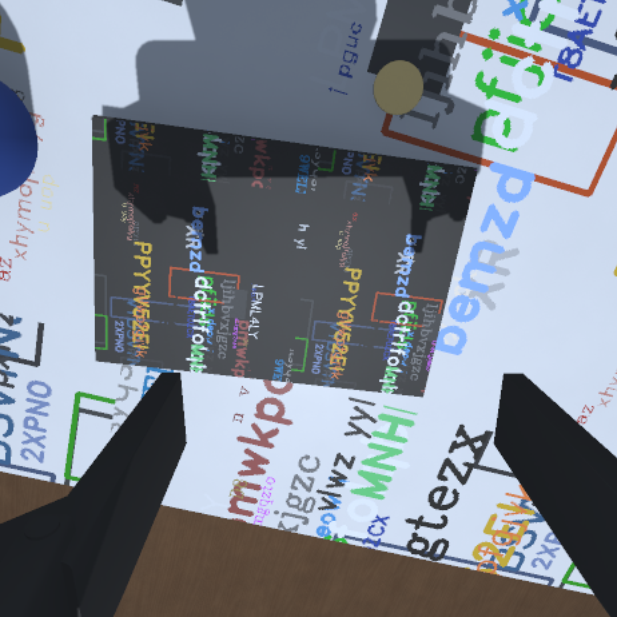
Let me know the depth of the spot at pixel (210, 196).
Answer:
It's 0.222 meters away.
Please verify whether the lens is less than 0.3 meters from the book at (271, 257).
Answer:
yes
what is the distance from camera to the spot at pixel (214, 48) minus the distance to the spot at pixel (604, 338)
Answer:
Close to -0.051 meters.
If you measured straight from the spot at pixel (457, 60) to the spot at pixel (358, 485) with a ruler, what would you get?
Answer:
Approximately 0.240 meters.
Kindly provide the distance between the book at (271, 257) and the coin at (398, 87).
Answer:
Best guess: 0.098 meters.
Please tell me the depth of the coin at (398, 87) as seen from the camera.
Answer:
Its depth is about 0.223 meters.
